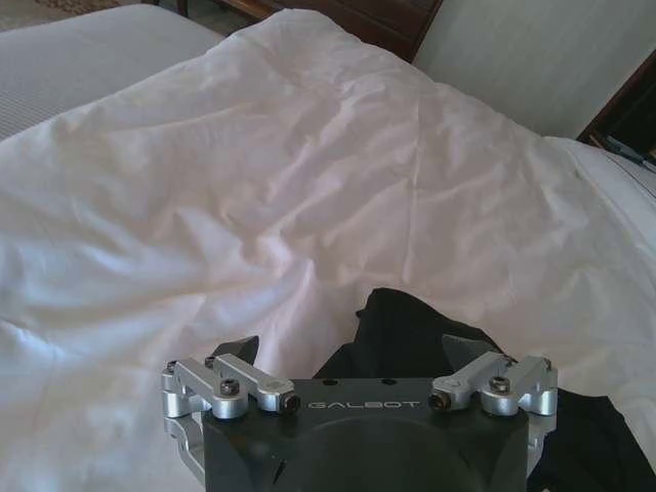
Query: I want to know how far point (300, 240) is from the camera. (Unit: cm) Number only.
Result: 48.6
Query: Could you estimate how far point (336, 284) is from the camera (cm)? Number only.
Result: 43.7
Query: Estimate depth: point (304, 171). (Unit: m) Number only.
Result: 0.614
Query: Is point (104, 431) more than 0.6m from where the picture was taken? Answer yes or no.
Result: no
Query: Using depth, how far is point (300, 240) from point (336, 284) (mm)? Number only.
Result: 81
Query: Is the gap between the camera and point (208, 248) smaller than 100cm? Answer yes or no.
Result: yes
